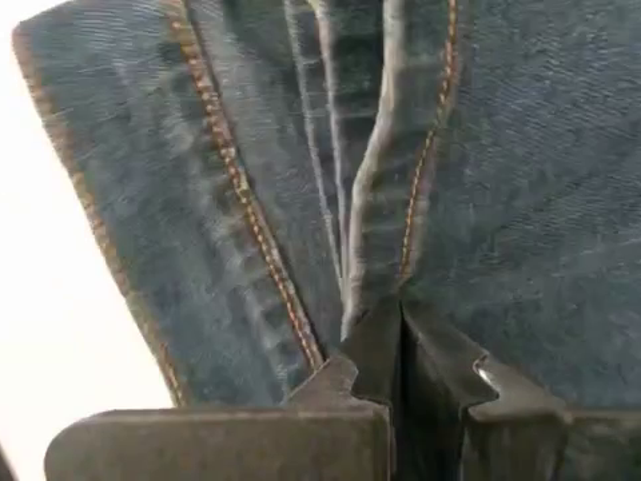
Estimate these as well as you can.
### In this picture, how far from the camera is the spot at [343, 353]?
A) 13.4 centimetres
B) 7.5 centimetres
B

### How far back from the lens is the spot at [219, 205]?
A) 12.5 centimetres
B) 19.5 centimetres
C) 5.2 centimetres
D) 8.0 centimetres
A

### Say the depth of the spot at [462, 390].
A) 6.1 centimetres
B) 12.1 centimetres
A

